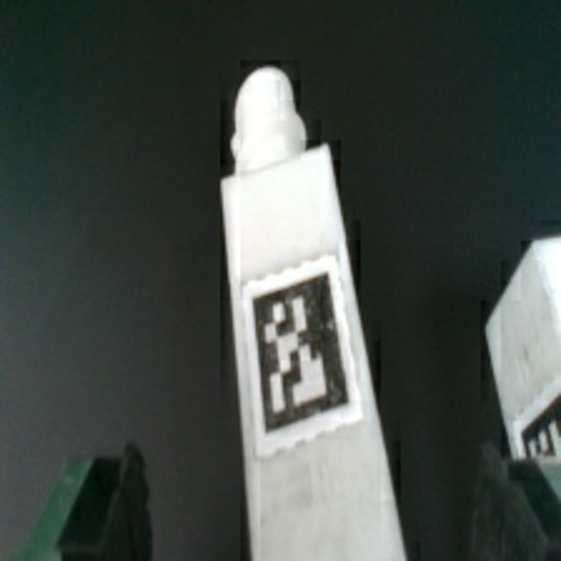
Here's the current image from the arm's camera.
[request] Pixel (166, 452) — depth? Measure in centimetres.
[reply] 12.0 cm
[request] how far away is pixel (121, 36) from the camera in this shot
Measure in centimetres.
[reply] 17.1 cm
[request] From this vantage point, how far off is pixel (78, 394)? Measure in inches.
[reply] 5.0 in
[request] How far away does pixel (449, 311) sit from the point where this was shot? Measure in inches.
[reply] 5.1 in
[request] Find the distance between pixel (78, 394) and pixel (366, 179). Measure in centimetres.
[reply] 10.6 cm
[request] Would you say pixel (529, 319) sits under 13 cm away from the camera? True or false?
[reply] True
